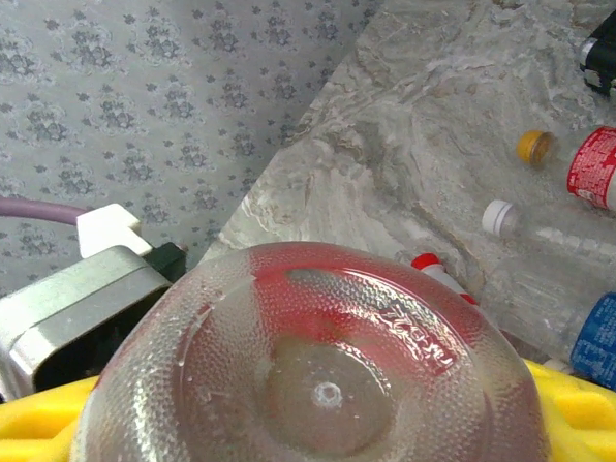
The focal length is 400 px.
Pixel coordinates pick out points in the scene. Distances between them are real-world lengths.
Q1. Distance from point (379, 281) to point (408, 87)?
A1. ~50.7 centimeters

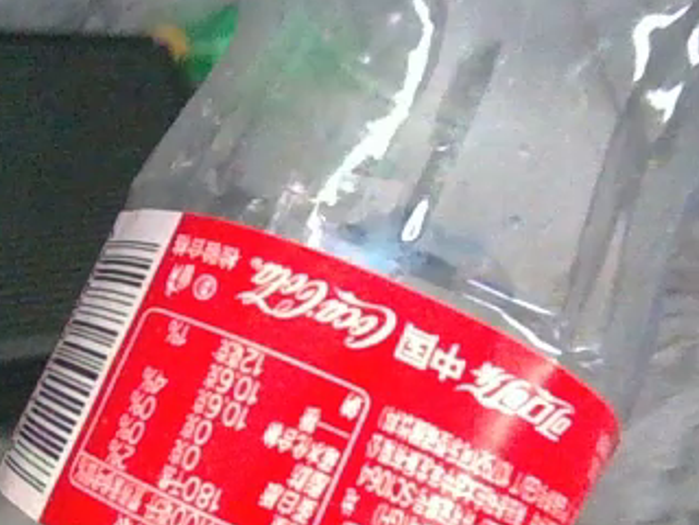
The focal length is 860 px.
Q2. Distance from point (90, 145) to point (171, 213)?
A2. ~35.8 centimeters

